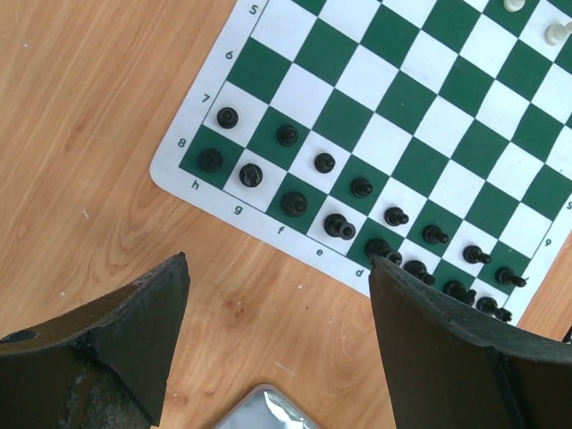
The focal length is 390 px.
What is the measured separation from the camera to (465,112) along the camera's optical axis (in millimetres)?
313

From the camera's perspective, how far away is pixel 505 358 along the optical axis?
2.44 inches

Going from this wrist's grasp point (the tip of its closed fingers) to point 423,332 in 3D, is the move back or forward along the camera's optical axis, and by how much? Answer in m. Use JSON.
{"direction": "back", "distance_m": 0.054}

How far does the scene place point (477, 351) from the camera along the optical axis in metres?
0.07

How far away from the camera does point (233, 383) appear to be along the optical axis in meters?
0.32

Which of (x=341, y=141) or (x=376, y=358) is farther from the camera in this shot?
(x=376, y=358)

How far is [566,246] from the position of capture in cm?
33.9

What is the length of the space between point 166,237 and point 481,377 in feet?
0.86

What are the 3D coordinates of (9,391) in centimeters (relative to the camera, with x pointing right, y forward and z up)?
(-3.8, 5.1, -2.4)

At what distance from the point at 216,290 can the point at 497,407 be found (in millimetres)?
260

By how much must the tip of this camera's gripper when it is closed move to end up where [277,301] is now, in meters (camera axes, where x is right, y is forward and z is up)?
(-0.004, 0.164, -0.052)

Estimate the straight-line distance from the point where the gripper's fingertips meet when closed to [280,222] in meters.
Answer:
0.16

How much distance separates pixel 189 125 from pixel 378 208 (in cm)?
16.2

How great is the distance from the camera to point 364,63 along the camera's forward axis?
300 mm

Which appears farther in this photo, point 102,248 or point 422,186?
point 422,186

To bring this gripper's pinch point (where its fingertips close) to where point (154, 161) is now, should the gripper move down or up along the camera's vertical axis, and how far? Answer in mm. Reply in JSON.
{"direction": "up", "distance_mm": 59}

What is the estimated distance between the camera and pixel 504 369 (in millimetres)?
62

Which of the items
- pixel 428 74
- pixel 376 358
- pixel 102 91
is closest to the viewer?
pixel 102 91

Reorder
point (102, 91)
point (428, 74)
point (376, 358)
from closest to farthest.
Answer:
point (102, 91) → point (428, 74) → point (376, 358)

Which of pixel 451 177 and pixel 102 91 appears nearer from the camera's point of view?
pixel 102 91

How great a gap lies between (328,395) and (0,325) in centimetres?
26.7

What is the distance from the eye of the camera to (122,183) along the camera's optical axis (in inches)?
11.39

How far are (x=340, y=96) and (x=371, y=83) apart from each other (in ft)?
0.09

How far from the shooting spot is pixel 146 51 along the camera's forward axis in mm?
282

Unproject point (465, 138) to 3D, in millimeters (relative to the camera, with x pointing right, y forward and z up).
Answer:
(146, 316, 62)

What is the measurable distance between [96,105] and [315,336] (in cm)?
24.7

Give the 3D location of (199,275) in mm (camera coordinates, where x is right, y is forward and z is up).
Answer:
(-68, 303, -48)
